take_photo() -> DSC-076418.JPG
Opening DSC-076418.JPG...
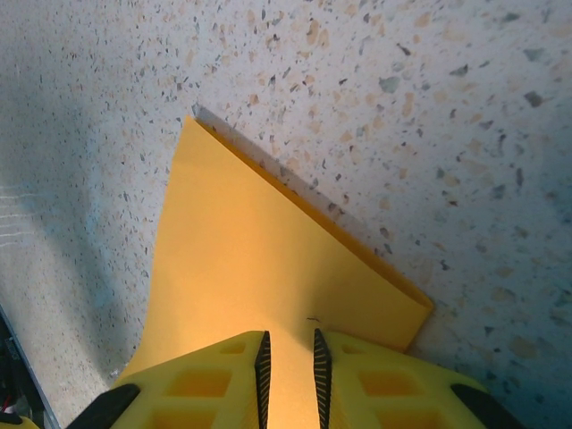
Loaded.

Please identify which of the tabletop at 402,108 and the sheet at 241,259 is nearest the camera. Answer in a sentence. Of the tabletop at 402,108 and the sheet at 241,259, nearest the camera position is the tabletop.
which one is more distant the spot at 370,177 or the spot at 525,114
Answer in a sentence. Between the spot at 370,177 and the spot at 525,114, the more distant from the lens is the spot at 370,177.
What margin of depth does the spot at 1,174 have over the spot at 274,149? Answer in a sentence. Measured from the camera, the spot at 1,174 sits behind the spot at 274,149 by 10.0 inches.
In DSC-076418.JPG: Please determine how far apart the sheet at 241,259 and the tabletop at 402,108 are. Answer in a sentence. The straight-line distance between the sheet at 241,259 and the tabletop at 402,108 is 2.6 inches.
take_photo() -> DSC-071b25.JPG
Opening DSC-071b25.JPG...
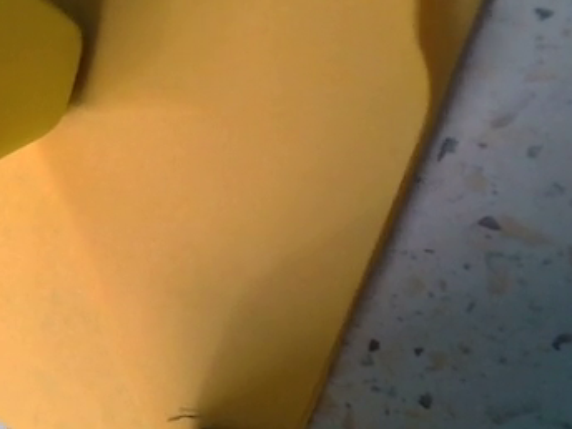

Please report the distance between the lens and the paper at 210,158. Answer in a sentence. The paper at 210,158 lies at roughly 3.2 inches from the camera.
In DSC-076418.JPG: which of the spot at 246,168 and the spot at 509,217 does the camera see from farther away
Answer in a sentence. Out of the spot at 246,168 and the spot at 509,217, the one further from the camera is the spot at 246,168.
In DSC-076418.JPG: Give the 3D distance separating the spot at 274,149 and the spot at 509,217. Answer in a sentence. The direct distance between the spot at 274,149 and the spot at 509,217 works out to 2.4 inches.
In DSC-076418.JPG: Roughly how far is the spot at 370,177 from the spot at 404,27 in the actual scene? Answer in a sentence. The 3D distance between the spot at 370,177 and the spot at 404,27 comes to 1.3 inches.
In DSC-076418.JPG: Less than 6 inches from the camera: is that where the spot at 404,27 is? Yes
